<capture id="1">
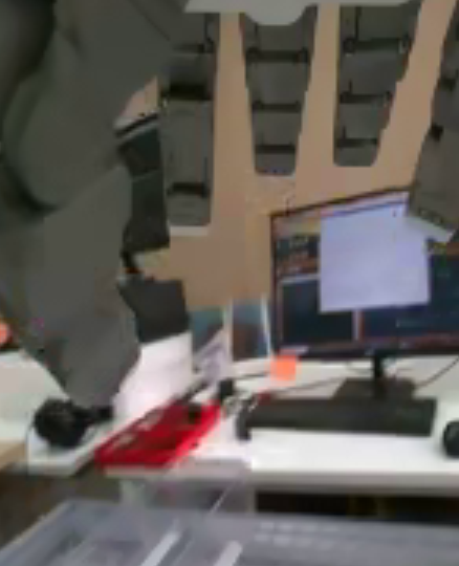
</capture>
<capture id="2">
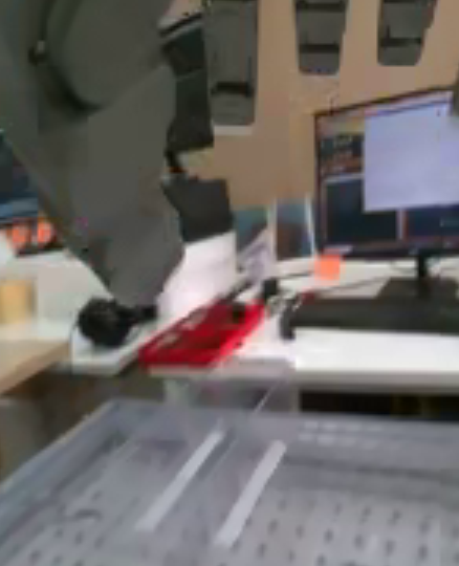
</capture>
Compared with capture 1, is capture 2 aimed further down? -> yes
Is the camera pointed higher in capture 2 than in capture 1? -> no
